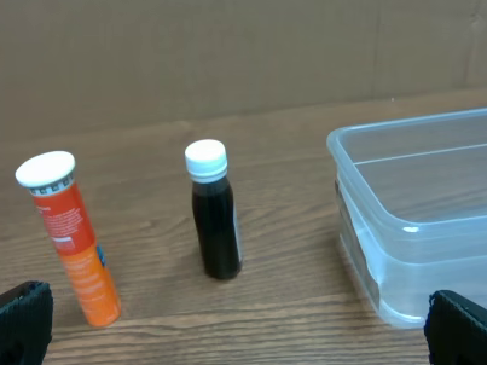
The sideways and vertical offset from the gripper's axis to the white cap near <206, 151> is 2.3 cm left and 4.2 cm down.
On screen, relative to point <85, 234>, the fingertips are lower.
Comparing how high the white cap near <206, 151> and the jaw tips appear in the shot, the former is higher.
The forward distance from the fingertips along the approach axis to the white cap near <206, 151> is 18.5 cm.
